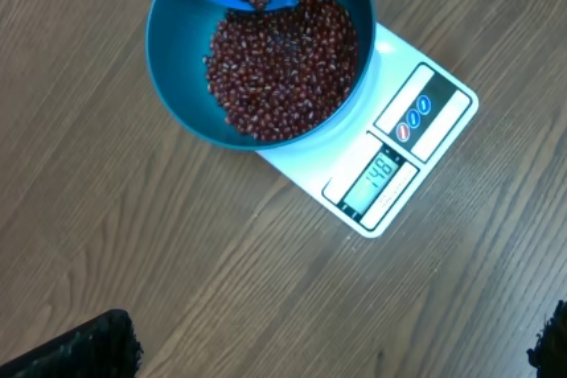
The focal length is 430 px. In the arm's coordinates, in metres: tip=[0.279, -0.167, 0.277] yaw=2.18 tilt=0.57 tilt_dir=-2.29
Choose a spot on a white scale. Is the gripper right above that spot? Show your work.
White scale: pixel (361, 164)
Where the gripper would land: (395, 252)
Gap right in the image ≈ -0.028 m
Gap up in the image ≈ 0.074 m
Image right, in the arm's axes = (cos(yaw), sin(yaw)) = (cos(2.18), sin(2.18)) = (-0.572, 0.820)
Image up, in the arm's axes = (-sin(yaw), cos(yaw)) = (-0.820, -0.572)
Move = gap right × image right + gap up × image up = -0.028 × (-0.572, 0.820) + 0.074 × (-0.820, -0.572) = (-0.045, -0.065) m
Goal = tip + move = (0.279, -0.167) + (-0.045, -0.065) = (0.234, -0.232) m
Length of the move = √((-0.045)² + (-0.065)²) = 0.079 m
Lined up (within 0.02 m)? 0.079 ≥ 0.02, so no
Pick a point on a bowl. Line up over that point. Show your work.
Bowl: pixel (184, 16)
Where the gripper would land: (395, 252)
Gap right in the image ≈ -0.160 m
Gap up in the image ≈ 0.185 m
Image right, in the arm's axes = (cos(yaw), sin(yaw)) = (cos(2.18), sin(2.18)) = (-0.572, 0.820)
Image up, in the arm's axes = (-sin(yaw), cos(yaw)) = (-0.820, -0.572)
Move = gap right × image right + gap up × image up = -0.160 × (-0.572, 0.820) + 0.185 × (-0.820, -0.572) = (-0.060, -0.237) m
Goal = tip + move = (0.279, -0.167) + (-0.060, -0.237) = (0.219, -0.404) m
Length of the move = √((-0.060)² + (-0.237)²) = 0.244 m
Lined up before the move (within 0.02 m)? 0.244 ≥ 0.02, so no
